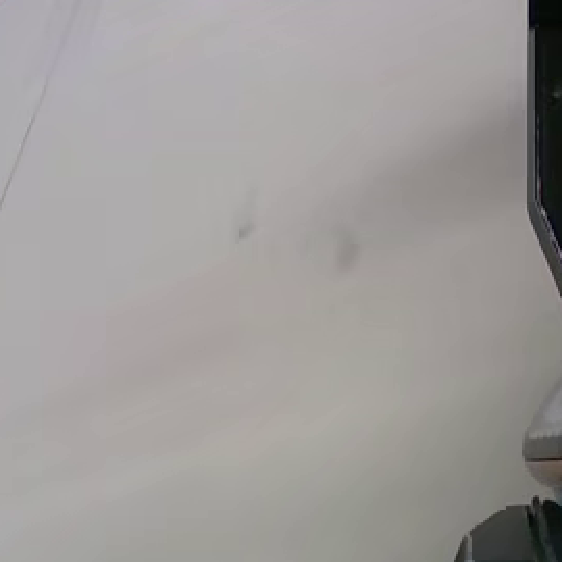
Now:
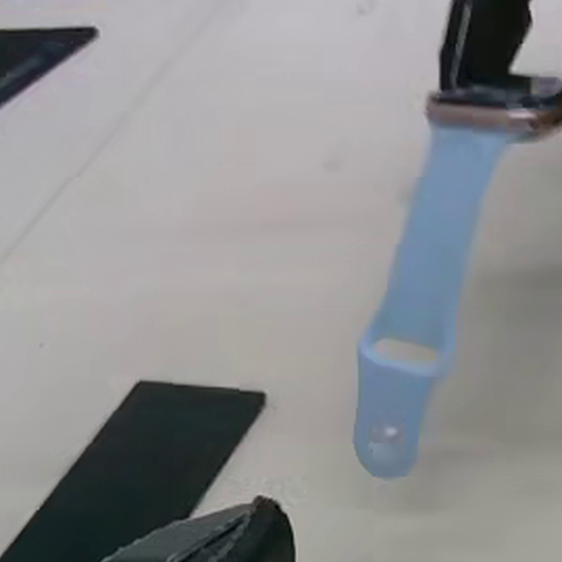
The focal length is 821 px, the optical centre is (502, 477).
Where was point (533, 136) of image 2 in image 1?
moved
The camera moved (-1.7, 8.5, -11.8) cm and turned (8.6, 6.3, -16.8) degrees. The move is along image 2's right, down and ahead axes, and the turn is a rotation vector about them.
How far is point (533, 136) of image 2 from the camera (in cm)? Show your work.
In image 1: it moved, so can't triangulate
Depth ≈ 23.6 cm
